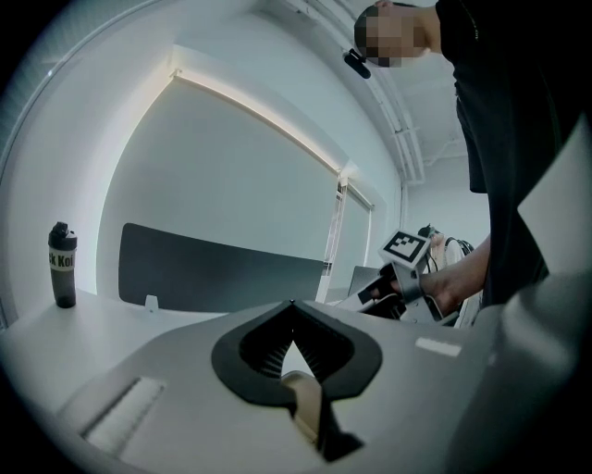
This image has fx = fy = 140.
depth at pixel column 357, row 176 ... 117 cm
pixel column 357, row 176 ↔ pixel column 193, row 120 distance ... 126 cm
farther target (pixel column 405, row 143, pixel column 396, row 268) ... pixel column 405, row 143
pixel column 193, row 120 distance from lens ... 44 cm
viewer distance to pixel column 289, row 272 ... 58 cm
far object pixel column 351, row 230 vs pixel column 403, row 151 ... pixel column 403, row 151
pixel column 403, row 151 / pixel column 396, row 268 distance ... 270 cm
